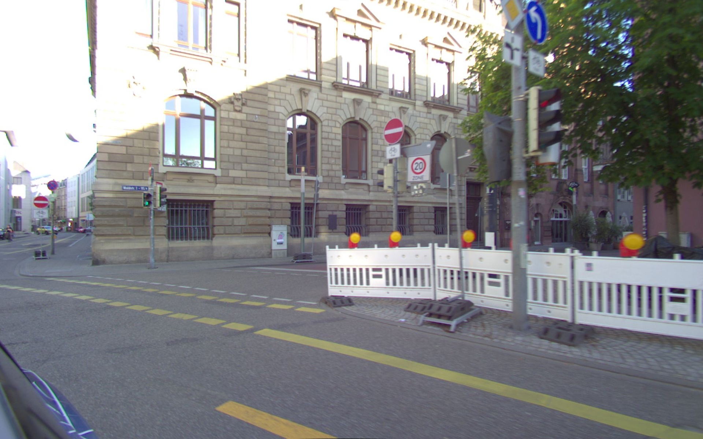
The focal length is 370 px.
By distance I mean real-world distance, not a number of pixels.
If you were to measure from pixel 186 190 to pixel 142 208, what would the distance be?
1.92 meters

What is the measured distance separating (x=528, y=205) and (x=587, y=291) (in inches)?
164

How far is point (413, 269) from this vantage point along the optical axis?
21.9 feet

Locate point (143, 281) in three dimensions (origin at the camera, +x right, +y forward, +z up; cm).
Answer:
(-564, 1016, -170)

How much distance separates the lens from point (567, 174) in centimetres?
3154

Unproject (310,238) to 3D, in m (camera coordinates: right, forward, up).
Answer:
(-1.87, 19.37, -1.05)

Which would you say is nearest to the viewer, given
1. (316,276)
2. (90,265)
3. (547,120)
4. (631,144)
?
(547,120)

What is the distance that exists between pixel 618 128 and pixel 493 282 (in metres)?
4.33

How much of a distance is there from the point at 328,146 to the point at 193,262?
9127 mm

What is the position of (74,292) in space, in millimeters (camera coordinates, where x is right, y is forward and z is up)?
(-6096, 8193, -1607)

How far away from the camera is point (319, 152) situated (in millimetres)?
20054

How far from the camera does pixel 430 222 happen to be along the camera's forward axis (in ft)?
76.6

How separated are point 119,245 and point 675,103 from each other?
711 inches

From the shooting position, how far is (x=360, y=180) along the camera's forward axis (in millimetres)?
20923

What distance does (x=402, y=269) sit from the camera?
6.92 metres

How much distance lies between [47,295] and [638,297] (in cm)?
1204

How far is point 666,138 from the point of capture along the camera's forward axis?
6.79 metres

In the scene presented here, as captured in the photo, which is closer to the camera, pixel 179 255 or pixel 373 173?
pixel 179 255

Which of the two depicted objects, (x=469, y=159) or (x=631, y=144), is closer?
(x=469, y=159)

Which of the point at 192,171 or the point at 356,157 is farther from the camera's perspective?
the point at 356,157

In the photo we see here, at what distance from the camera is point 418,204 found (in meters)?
22.9

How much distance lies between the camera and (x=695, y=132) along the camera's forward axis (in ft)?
22.4

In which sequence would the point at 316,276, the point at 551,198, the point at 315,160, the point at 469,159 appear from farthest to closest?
1. the point at 551,198
2. the point at 315,160
3. the point at 316,276
4. the point at 469,159
